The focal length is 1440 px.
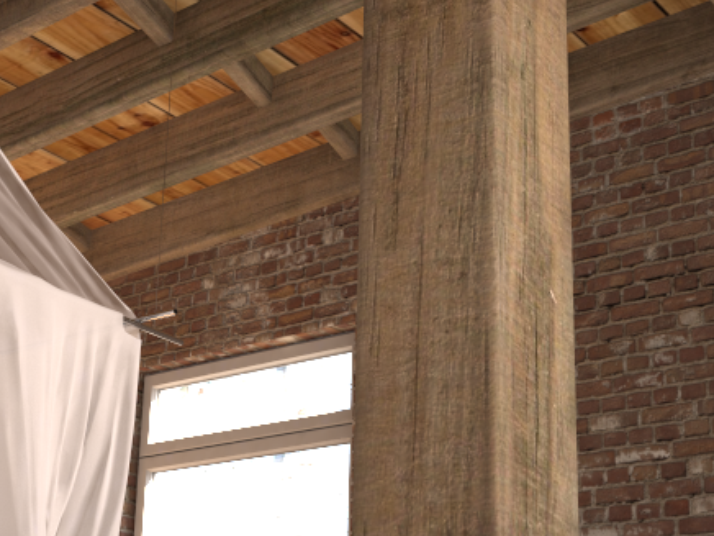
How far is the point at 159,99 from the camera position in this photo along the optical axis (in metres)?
5.94

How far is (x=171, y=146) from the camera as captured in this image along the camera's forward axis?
6.04m

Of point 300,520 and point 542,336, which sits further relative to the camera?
point 300,520

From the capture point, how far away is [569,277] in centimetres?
268

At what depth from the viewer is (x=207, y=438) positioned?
6.40m

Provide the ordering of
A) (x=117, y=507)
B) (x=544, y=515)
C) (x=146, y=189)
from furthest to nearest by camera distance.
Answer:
(x=146, y=189), (x=117, y=507), (x=544, y=515)

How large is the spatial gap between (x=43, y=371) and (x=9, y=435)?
21 cm

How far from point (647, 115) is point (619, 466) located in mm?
1321

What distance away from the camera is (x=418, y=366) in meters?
2.48

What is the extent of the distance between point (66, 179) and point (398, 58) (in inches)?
154

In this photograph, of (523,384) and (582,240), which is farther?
(582,240)

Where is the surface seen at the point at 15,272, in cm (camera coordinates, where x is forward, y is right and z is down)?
(382, -92, 1)

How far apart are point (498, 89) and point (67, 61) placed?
339cm

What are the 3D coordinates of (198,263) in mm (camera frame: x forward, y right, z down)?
(6663, -732, -22)

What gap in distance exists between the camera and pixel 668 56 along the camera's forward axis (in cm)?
546

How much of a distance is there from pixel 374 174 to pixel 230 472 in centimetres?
381

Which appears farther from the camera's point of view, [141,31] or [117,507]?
[141,31]

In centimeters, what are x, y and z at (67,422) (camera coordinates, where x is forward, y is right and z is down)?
(394, -80, 43)

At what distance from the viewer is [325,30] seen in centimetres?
551

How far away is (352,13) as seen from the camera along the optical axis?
17.8ft

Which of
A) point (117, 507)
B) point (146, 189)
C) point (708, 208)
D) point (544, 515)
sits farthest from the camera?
point (146, 189)

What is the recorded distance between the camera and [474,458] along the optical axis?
2357mm

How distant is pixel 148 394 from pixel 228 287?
2.20 feet
